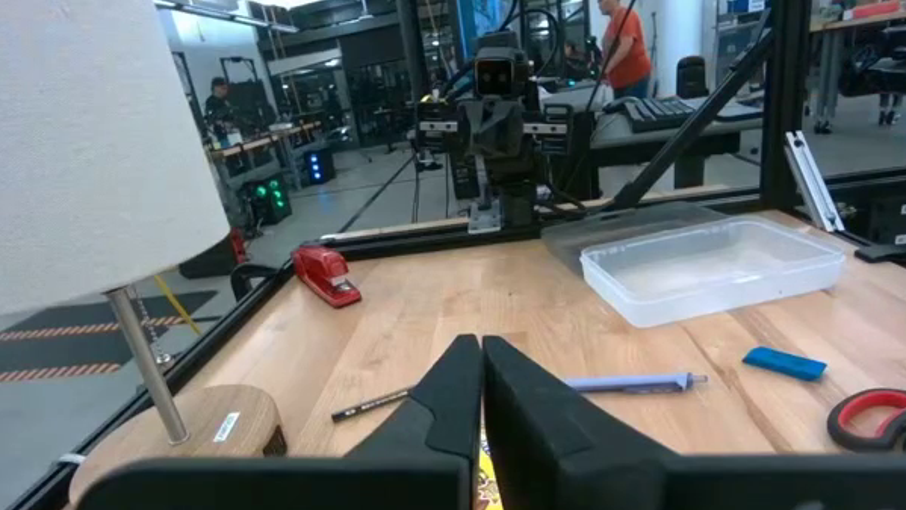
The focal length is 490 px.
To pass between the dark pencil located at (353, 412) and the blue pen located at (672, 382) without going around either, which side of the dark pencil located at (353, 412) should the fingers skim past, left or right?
right
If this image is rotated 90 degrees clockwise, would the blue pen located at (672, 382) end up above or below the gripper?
below
